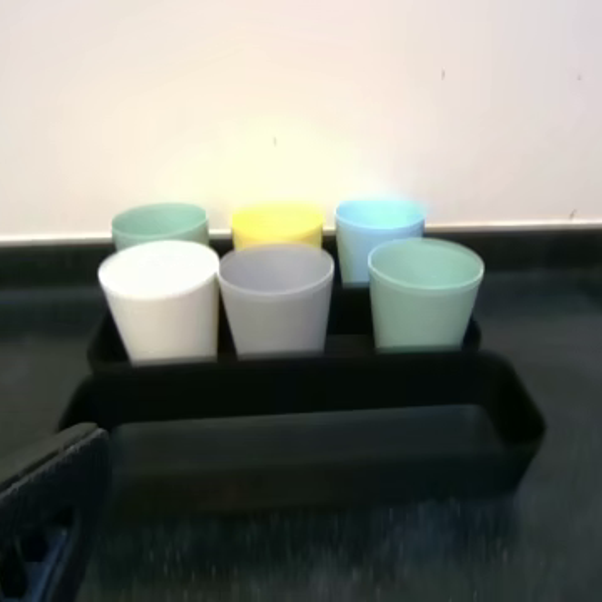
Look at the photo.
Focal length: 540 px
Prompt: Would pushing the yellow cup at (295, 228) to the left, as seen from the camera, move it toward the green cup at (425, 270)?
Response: No.

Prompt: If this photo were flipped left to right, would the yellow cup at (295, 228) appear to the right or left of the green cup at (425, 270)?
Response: Right.

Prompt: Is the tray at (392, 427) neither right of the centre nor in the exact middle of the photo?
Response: No.

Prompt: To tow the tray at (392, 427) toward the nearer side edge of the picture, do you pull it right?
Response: Yes.

